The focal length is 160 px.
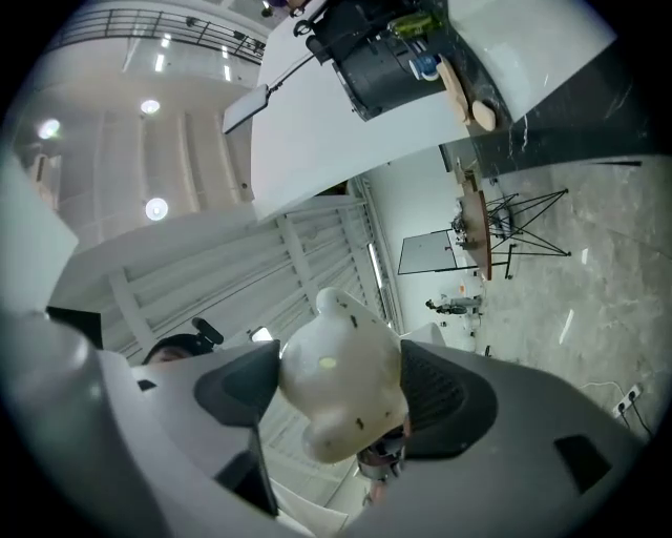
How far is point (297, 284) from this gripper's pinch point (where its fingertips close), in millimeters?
2325

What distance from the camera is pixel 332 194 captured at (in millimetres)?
3145

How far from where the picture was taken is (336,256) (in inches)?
127.97

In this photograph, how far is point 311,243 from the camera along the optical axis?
8.815ft

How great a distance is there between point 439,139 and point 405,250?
7.609ft

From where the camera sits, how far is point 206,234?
1.292 meters

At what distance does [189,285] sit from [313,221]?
2118 millimetres

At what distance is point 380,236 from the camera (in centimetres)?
447.7

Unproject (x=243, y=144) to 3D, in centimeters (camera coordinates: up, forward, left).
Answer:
(469.8, 469.5, 362.1)

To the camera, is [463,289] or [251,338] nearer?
[251,338]

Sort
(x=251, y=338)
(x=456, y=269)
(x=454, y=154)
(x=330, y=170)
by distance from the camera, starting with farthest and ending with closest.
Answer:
(x=454, y=154) > (x=456, y=269) > (x=251, y=338) > (x=330, y=170)

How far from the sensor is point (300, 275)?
2.331 metres

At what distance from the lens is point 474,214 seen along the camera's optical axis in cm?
98.8

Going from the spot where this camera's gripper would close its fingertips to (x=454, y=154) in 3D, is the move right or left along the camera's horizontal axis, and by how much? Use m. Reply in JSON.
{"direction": "right", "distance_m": 2.371}

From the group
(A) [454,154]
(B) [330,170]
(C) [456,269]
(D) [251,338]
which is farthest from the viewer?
(A) [454,154]

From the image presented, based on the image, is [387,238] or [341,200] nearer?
[341,200]

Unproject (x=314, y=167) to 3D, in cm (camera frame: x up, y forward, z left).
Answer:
(74.0, 107.2, 17.0)

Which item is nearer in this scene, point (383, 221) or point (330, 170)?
point (330, 170)

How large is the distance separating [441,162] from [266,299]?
4833 mm

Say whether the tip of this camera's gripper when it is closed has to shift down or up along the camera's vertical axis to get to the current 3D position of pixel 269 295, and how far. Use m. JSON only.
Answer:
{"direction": "down", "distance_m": 0.325}

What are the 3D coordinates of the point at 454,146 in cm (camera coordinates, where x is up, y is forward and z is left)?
(224.4, 214.5, -218.6)

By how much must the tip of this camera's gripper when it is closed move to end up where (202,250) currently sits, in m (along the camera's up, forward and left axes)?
(0.215, 1.230, 1.374)

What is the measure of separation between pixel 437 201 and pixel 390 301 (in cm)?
308.0

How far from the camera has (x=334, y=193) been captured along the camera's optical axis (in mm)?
3201

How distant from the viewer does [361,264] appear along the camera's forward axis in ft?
12.343

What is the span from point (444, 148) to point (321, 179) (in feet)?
13.002

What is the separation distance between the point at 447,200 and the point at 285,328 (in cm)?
457.5
